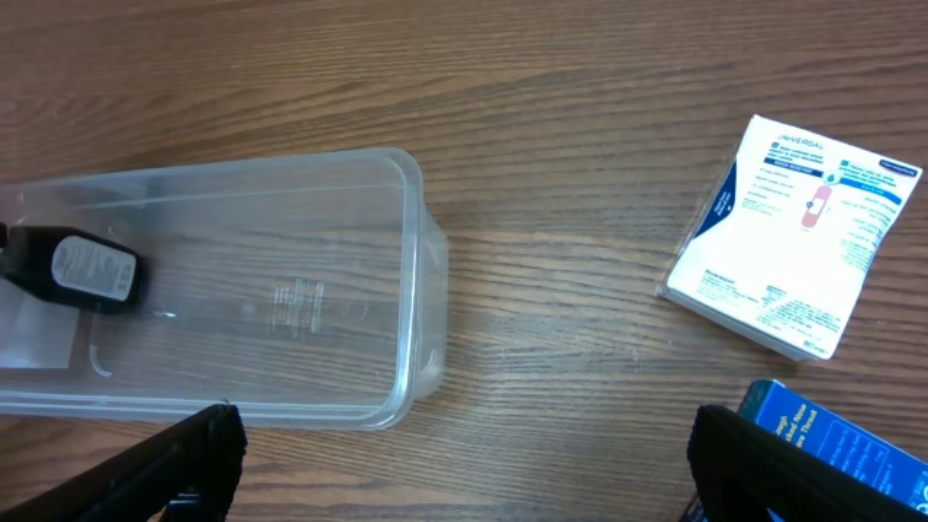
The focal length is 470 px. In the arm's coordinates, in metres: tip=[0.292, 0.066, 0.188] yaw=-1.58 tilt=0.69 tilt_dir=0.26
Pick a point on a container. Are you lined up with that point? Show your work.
Container: at (287, 324)
Where the gripper would land if it went straight down: (531, 393)
Offset right in the picture ~ -0.170 m
Offset up in the picture ~ 0.044 m
Picture right, in the arm's axes = (cos(yaw), sin(yaw)) = (cos(-1.58), sin(-1.58)) = (-0.009, -1.000)
Picture up, in the arm's axes = (-sin(yaw), cos(yaw)) = (1.000, -0.009)
Move = offset right * picture right + offset up * picture up = -0.170 * (-0.009, -1.000) + 0.044 * (1.000, -0.009) = (0.046, 0.170) m
New position = tip + move = (0.292, 0.066) + (0.046, 0.170) = (0.338, 0.236) m
Distance to move = sqrt(0.046**2 + 0.170**2) = 0.176 m
Lined up (within 0.02 m)? 0.176 >= 0.02, so no
